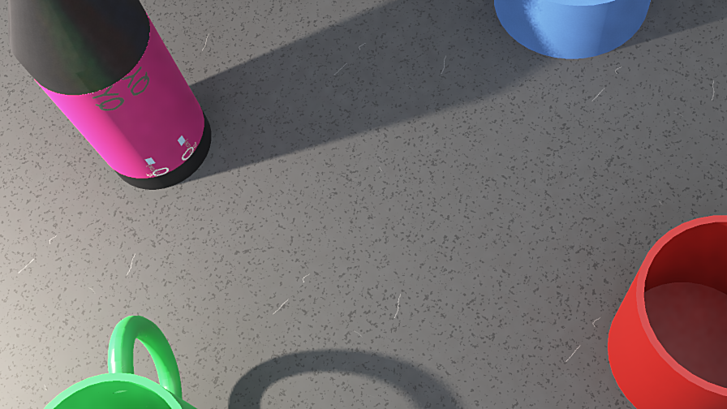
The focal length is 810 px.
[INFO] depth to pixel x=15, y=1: 0.35 metres
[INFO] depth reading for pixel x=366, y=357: 0.41 metres
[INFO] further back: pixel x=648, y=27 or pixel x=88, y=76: pixel x=648, y=27
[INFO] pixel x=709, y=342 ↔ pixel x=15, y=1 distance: 0.35 metres
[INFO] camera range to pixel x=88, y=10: 0.35 metres
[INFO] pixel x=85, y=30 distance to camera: 0.35 metres
